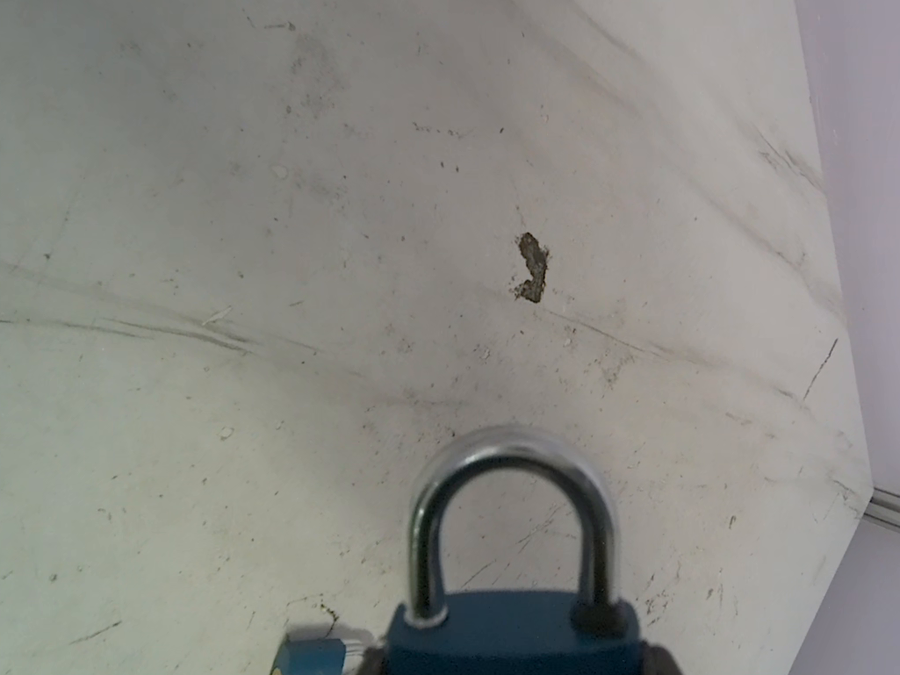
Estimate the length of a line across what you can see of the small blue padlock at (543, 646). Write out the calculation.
True size ≈ 3.7 cm
Opposite edges: (388, 639), (641, 651)
Size in pixels = √((641 − 388)² + (651 − 639)²) = 253 px
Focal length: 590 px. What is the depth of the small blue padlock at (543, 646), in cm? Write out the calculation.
Depth = focal length × true size / size in pixels = 590 × 3.7 / 253 = 8.6 cm
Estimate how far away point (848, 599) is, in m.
0.710
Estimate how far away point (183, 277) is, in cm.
18.5
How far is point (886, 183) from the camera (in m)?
0.465
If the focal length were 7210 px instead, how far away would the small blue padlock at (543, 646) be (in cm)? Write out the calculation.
Depth = focal length × true size / size in pixels = 7210 × 3.7 / 253 = 105.4 cm
